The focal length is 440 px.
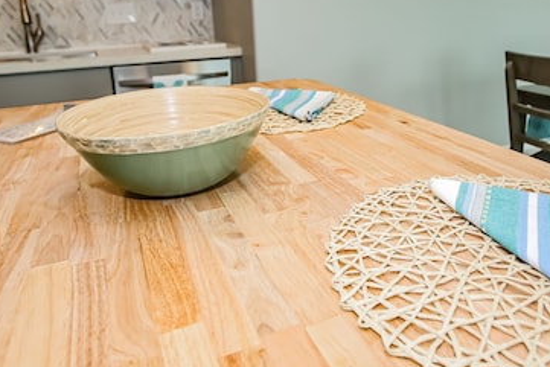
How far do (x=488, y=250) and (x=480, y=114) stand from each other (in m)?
2.98

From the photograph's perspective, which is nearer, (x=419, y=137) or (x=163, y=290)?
(x=163, y=290)

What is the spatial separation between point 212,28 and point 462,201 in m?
2.73

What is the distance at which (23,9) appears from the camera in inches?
103

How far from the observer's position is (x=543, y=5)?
2.95m

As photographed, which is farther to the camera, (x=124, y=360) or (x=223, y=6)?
(x=223, y=6)

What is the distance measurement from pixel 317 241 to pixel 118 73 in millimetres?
2050

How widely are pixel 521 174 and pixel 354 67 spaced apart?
77.9 inches

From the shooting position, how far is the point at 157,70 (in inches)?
94.4

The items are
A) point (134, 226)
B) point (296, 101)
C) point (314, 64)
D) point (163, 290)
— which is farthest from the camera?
point (314, 64)

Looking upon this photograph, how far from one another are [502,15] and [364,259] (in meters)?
3.07

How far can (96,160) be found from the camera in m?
0.68

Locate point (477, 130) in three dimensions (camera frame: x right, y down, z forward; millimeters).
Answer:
(1575, -408, 3160)

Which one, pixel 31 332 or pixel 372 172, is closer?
pixel 31 332

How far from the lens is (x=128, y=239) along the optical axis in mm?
645

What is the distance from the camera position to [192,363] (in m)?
0.43

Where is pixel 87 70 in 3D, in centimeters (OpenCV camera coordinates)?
(-90, -57, 232)

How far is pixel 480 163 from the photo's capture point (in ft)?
2.53

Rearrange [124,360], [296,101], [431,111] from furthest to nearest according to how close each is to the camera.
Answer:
1. [431,111]
2. [296,101]
3. [124,360]

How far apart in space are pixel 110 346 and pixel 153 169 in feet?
0.92

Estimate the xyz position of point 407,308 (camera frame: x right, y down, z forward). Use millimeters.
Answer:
(136, 125, 444)

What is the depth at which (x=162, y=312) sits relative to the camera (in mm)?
500

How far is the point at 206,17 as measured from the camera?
9.73ft
